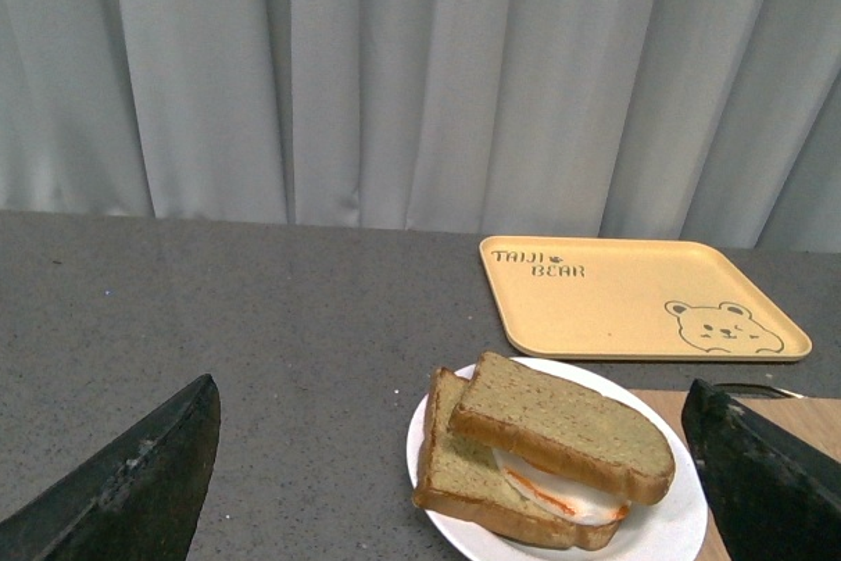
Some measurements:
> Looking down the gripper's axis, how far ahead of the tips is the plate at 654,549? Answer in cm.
Estimated 14 cm.
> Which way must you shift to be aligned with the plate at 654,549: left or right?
Pretty sure it's right.
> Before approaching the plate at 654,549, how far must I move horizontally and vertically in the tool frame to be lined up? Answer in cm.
Go 15 cm right and 24 cm down.
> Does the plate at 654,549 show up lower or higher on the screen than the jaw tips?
The plate at 654,549 is lower in the photo.
